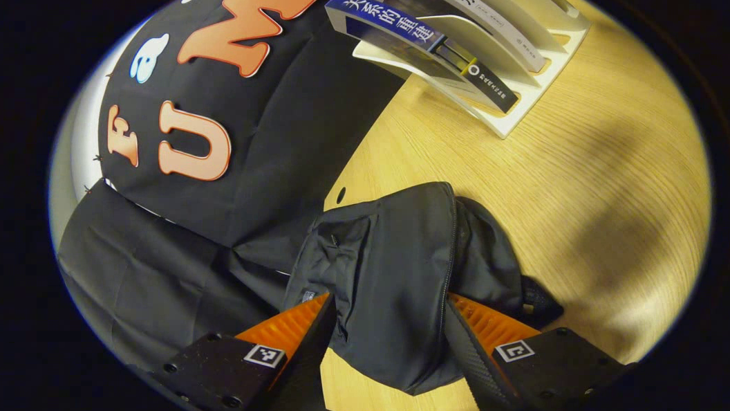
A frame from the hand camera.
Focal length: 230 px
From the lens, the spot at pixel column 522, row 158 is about 8 inches away.
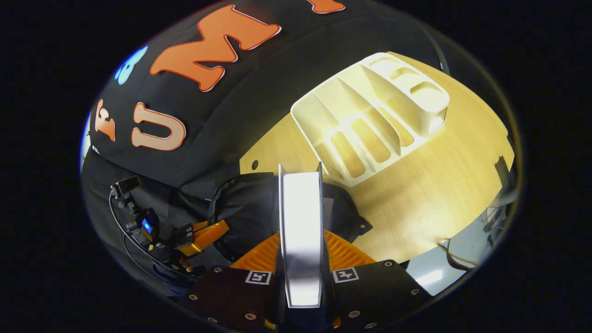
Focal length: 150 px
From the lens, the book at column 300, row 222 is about 5 inches away.
